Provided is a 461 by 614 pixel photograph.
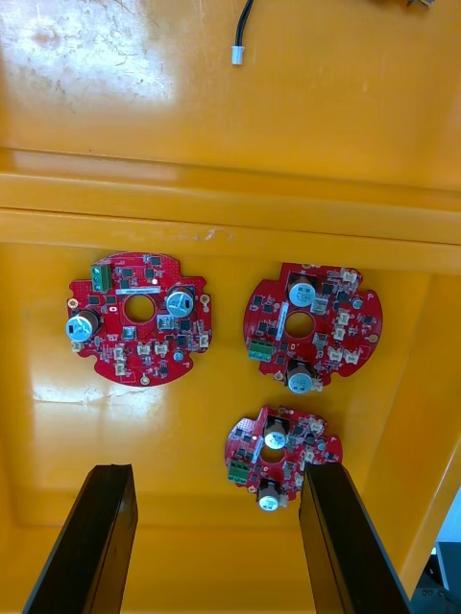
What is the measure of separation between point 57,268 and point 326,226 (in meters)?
0.167

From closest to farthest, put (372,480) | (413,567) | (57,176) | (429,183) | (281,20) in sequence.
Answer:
1. (57,176)
2. (281,20)
3. (429,183)
4. (413,567)
5. (372,480)

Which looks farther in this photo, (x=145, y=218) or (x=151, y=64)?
(x=151, y=64)

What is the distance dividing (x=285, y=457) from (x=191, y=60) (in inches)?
10.96

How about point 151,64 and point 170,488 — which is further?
point 170,488

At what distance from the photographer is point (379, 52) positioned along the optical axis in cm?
20.1

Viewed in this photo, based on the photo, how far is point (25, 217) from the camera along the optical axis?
0.530 feet

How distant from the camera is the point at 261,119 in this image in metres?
0.211

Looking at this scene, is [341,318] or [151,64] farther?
[341,318]

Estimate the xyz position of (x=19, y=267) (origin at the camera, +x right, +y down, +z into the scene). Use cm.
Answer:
(-12.8, -1.9, 23.8)

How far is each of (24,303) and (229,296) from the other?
0.135 meters

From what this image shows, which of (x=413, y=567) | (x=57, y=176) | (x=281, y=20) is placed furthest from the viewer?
(x=413, y=567)

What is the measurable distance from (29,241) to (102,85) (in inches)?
3.85

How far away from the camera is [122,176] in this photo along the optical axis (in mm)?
178

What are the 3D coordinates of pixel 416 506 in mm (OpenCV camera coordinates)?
(136, 145, 259)

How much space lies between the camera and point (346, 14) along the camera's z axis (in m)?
0.193

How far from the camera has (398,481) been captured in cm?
28.1

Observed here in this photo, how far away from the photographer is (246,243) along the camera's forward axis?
0.563ft

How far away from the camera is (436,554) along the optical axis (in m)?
0.645

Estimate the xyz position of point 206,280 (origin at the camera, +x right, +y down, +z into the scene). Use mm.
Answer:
(-10, -11, 244)

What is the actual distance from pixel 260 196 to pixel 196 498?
272 millimetres

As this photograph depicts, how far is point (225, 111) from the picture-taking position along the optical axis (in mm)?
209

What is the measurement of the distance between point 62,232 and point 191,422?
18.3cm
